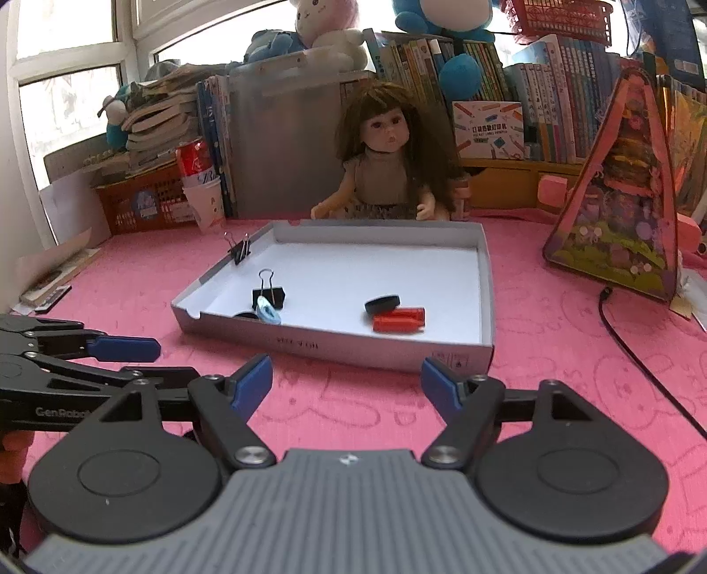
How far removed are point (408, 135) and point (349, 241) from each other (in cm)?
17.4

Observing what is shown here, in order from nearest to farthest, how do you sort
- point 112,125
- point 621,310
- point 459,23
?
1. point 621,310
2. point 459,23
3. point 112,125

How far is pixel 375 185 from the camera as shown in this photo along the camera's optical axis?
472mm

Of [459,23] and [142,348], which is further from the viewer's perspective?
[459,23]

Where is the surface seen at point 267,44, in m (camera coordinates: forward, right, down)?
(0.518, -0.163, -0.473)

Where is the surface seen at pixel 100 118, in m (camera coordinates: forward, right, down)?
(0.657, -0.715, -0.468)

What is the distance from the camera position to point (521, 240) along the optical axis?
1.363 ft

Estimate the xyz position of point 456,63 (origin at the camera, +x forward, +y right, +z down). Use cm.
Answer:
(42.1, 17.0, -34.6)

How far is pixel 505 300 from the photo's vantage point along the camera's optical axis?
0.31 m

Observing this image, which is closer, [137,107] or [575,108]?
[575,108]

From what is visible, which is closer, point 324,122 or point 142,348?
point 142,348

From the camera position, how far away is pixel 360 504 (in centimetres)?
4.4

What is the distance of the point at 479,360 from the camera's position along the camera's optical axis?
0.22 m

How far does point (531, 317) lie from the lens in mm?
280

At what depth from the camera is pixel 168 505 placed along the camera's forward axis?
0.125ft

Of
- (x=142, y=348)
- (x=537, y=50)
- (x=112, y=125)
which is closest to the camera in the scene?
(x=142, y=348)

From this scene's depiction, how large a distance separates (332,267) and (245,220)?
0.943 ft

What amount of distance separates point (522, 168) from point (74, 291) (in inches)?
32.23

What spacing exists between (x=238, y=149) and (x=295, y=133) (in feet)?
0.41

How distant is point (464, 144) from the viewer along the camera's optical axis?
0.48 meters

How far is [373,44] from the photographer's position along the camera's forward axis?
471 millimetres

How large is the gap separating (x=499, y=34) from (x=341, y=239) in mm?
513

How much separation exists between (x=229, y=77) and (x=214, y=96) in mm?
49
